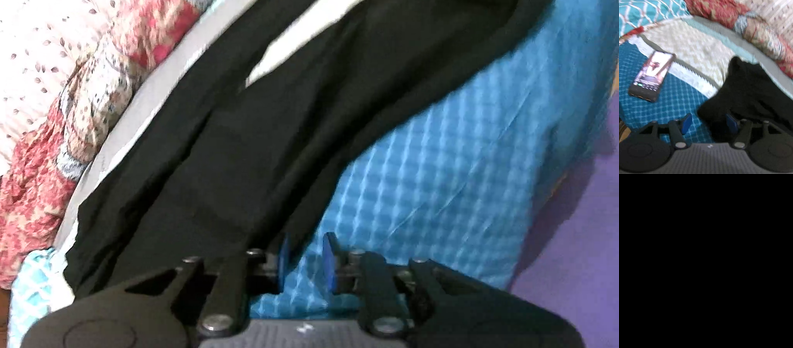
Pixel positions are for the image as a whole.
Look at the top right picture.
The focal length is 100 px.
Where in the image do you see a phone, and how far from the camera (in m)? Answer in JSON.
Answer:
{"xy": [652, 77], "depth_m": 0.207}

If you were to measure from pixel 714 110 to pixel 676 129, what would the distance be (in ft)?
0.39

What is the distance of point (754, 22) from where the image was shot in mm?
602

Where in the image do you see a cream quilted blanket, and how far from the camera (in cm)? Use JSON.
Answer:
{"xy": [697, 53], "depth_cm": 30.8}

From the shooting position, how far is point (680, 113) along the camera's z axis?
0.18 m

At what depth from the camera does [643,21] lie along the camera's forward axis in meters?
0.30

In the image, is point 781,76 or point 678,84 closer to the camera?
point 678,84

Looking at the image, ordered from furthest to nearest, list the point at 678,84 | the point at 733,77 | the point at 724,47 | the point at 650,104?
the point at 724,47, the point at 733,77, the point at 678,84, the point at 650,104

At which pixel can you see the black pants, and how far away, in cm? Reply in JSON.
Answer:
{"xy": [754, 96], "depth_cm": 25.5}

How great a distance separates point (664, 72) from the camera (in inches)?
8.94

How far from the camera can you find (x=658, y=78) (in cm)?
21.1

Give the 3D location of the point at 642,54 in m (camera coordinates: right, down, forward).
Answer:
(-0.183, -0.097, 0.239)

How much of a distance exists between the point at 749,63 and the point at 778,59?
1.414ft

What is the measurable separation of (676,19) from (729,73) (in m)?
0.42

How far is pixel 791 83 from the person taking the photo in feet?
1.88

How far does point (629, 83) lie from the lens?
0.18m

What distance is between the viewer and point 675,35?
339 millimetres

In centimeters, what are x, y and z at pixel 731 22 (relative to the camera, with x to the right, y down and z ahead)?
(15.6, -41.7, 53.7)

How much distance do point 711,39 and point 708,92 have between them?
289mm

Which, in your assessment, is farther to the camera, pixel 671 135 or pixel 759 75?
pixel 759 75

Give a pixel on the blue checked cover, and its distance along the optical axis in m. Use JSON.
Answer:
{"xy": [670, 101], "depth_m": 0.192}
